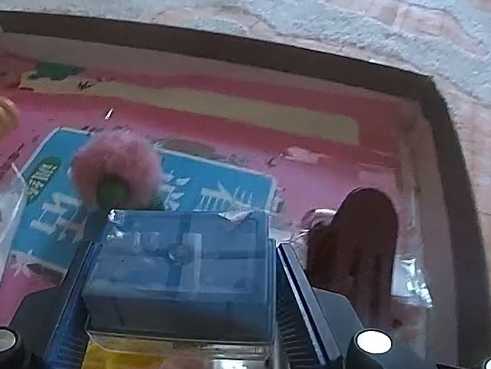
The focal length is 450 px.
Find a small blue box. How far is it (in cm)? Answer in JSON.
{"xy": [171, 275], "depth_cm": 9.5}
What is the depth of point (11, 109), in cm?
18.2
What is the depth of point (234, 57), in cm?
26.5
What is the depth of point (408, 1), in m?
0.418
